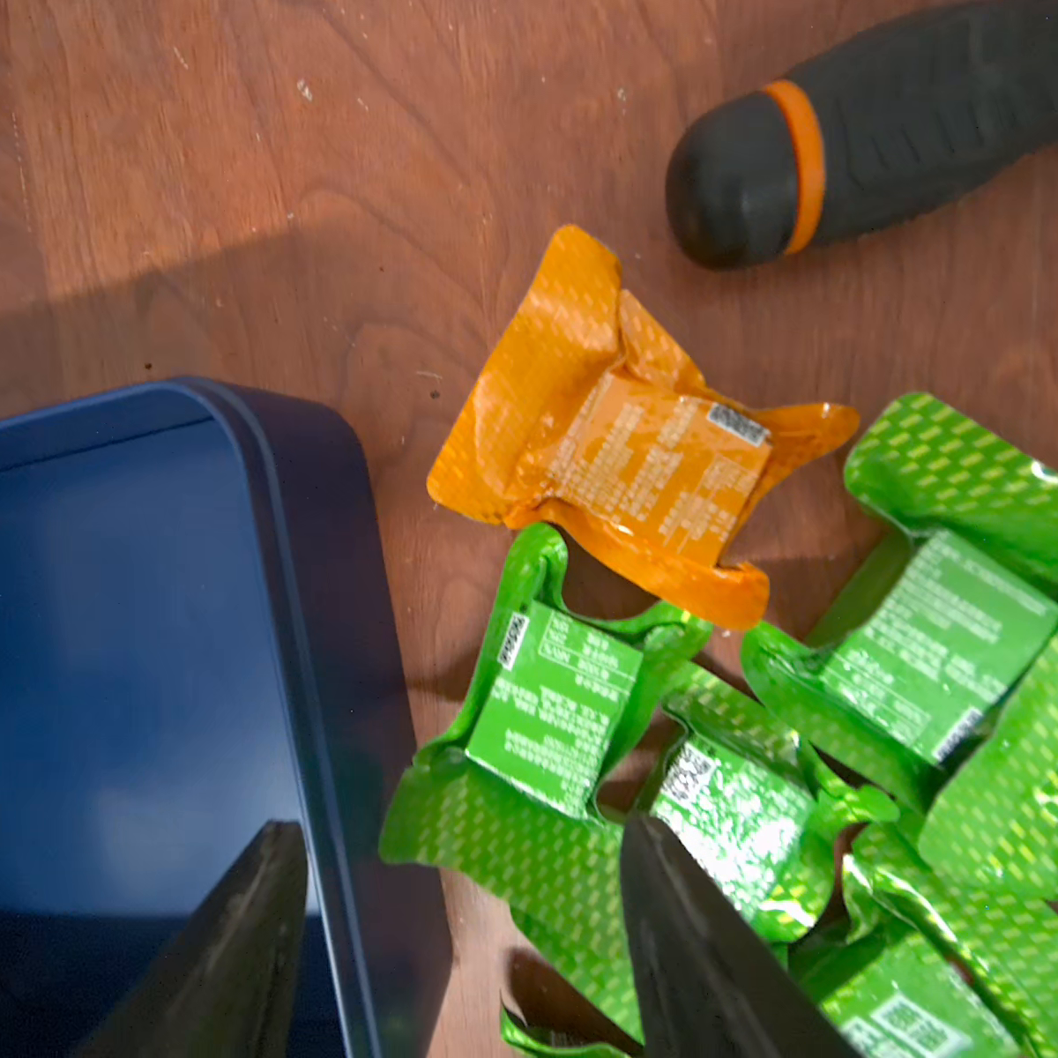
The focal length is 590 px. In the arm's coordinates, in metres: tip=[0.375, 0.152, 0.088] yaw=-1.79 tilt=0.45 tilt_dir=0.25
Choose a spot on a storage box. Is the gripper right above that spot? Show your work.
Storage box: pixel (40, 637)
Going straight down, the gripper lands at: (522, 730)
Gap right in the image ≈ -0.172 m
Gap up in the image ≈ 0.005 m
Image right, in the arm's axes = (cos(yaw), sin(yaw)) = (cos(-1.79), sin(-1.79)) = (-0.217, -0.976)
Image up, in the arm's axes = (-sin(yaw), cos(yaw)) = (0.976, -0.217)
Move = gap right · image right + gap up · image up = -0.172 · (-0.217, -0.976) + 0.005 · (0.976, -0.217) = (0.042, 0.167) m
Goal = tip + move = (0.375, 0.152) + (0.042, 0.167) = (0.417, 0.319) m
Distance to move = √(0.042² + 0.167²) = 0.172 m
Lined up (within 0.02 m)? 0.172 ≥ 0.02, so no
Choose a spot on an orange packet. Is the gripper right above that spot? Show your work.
Orange packet: pixel (598, 443)
Going straight down, the gripper lands at: (522, 730)
Gap right in the image ≈ 0.016 m
Gap up in the image ≈ 0.066 m
Image right, in the arm's axes = (cos(yaw), sin(yaw)) = (cos(-1.79), sin(-1.79)) = (-0.217, -0.976)
Image up, in the arm's axes = (-sin(yaw), cos(yaw)) = (0.976, -0.217)
Move = gap right · image right + gap up · image up = 0.016 · (-0.217, -0.976) + 0.066 · (0.976, -0.217) = (0.061, -0.030) m
Goal = tip + move = (0.375, 0.152) + (0.061, -0.030) = (0.436, 0.122) m
Distance to move = √(0.061² + (-0.030)²) = 0.068 m
Lined up (within 0.02 m)? 0.068 ≥ 0.02, so no
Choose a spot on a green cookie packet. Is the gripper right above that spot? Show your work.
Green cookie packet: pixel (892, 994)
Going straight down, the gripper lands at: (522, 730)
Gap right in the image ≈ 0.086 m
Gap up in the image ≈ -0.051 m
Image right, in the arm's axes = (cos(yaw), sin(yaw)) = (cos(-1.79), sin(-1.79)) = (-0.217, -0.976)
Image up, in the arm's axes = (-sin(yaw), cos(yaw)) = (0.976, -0.217)
Move = gap right · image right + gap up · image up = 0.086 · (-0.217, -0.976) + (-0.051) · (0.976, -0.217) = (-0.068, -0.073) m
Goal = tip + move = (0.375, 0.152) + (-0.068, -0.073) = (0.307, 0.079) m
Distance to move = √((-0.068)² + (-0.073)²) = 0.100 m
Lined up (within 0.02 m)? 0.100 ≥ 0.02, so no
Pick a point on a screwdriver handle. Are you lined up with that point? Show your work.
Screwdriver handle: pixel (904, 115)
Going straight down, the gripper lands at: (522, 730)
Gap right in the image ≈ 0.073 m
Gap up in the image ≈ 0.123 m
Image right, in the arm's axes = (cos(yaw), sin(yaw)) = (cos(-1.79), sin(-1.79)) = (-0.217, -0.976)
Image up, in the arm's axes = (-sin(yaw), cos(yaw)) = (0.976, -0.217)
Move = gap right · image right + gap up · image up = 0.073 · (-0.217, -0.976) + 0.123 · (0.976, -0.217) = (0.104, -0.098) m
Goal = tip + move = (0.375, 0.152) + (0.104, -0.098) = (0.479, 0.054) m
Distance to move = √(0.104² + (-0.098)²) = 0.143 m
Lined up (within 0.02 m)? 0.143 ≥ 0.02, so no
